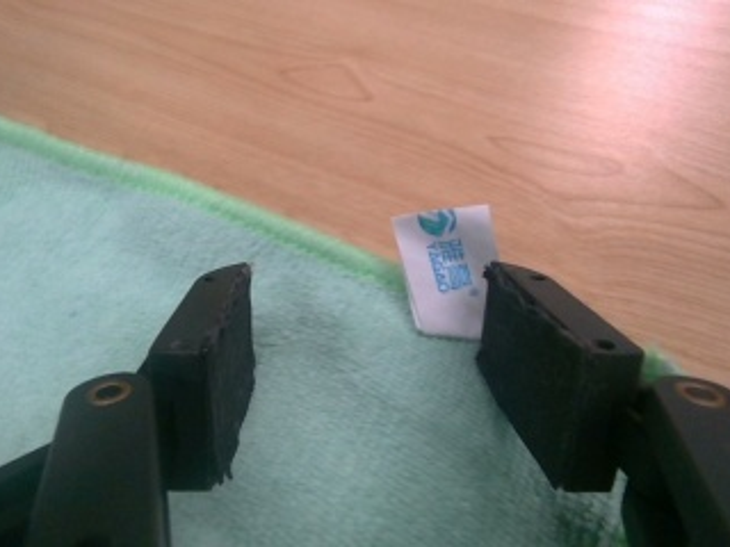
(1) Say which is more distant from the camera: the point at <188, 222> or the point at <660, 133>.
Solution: The point at <660, 133>
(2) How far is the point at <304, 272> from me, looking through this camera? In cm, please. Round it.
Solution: 10 cm
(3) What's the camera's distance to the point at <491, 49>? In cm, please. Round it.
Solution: 17 cm
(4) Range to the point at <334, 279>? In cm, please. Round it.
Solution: 10 cm
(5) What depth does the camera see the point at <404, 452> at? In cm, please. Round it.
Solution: 8 cm
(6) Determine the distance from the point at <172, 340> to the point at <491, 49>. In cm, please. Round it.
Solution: 15 cm
